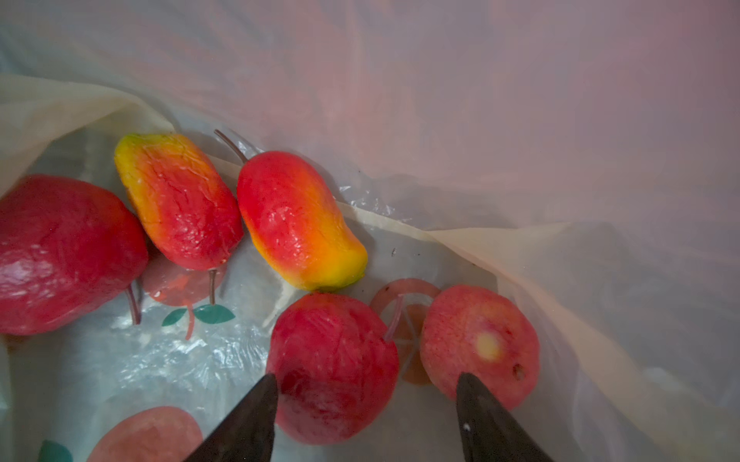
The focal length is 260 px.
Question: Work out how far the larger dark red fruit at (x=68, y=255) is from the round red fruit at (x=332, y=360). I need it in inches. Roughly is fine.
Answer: 4 inches

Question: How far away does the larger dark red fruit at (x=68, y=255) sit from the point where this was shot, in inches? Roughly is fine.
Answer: I'd estimate 4 inches.

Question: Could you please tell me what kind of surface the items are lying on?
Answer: A shiny, translucent plastic sheet or bag

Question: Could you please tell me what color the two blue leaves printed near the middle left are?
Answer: They are green, not blue.

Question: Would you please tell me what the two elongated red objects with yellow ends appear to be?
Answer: They appear to be mangoes, possibly artificial ones.

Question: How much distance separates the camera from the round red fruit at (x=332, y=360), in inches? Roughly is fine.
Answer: The depth is 4 inches.

